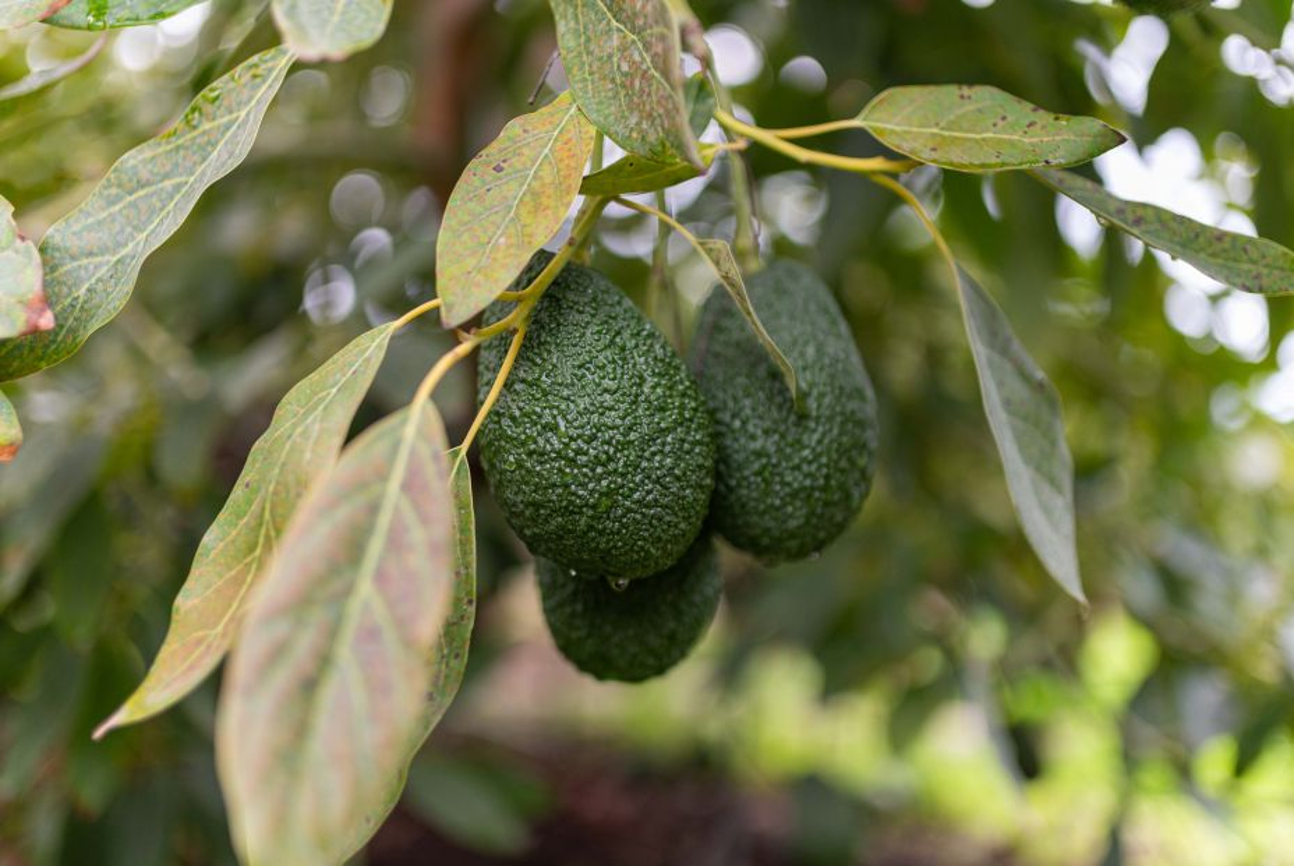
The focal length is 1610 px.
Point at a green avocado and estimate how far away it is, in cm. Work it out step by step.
Pixel: (596, 431)
Edge pixels: (545, 253), (635, 576)
Size in pixels = sqrt((635 - 545)^2 + (576 - 253)^2) = 335 px
Physical size: about 10.3 cm
Depth = focal length * physical size / size in pixels = 1610 * 10.3 / 335 = 49.5 cm
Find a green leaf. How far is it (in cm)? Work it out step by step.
Pixel: (254, 523)
Edge pixels: (101, 735), (374, 328)
Size in pixels = sqrt((374 - 101)^2 + (735 - 328)^2) = 490 px
Physical size: about 13.3 cm
Depth = focal length * physical size / size in pixels = 1610 * 13.3 / 490 = 43.7 cm
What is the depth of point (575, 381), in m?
0.489
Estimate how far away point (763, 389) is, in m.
0.547
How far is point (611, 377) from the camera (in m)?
0.494
